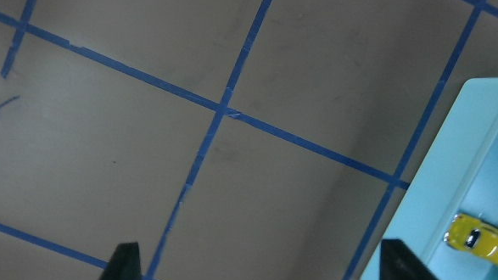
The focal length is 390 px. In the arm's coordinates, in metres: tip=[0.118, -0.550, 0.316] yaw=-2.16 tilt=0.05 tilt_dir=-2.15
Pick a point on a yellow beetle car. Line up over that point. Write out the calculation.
Yellow beetle car: pixel (472, 236)
Spot straight below the gripper: (225, 130)
Offset right in the picture ≈ 0.298 m
Offset up in the picture ≈ -0.133 m
Picture right, in the arm's axes = (cos(yaw), sin(yaw)) = (cos(-2.16), sin(-2.16)) = (-0.556, -0.831)
Picture up, in the arm's axes = (-sin(yaw), cos(yaw)) = (0.831, -0.556)
Move = offset right × picture right + offset up × picture up = 0.298 × (-0.556, -0.831) + (-0.133) × (0.831, -0.556) = (-0.276, -0.174) m
Target = tip + move = (0.118, -0.550) + (-0.276, -0.174) = (-0.158, -0.724) m
Length of the move = √((-0.276)² + (-0.174)²) = 0.326 m
Lined up before the move (within 0.02 m)? 0.326 ≥ 0.02, so no
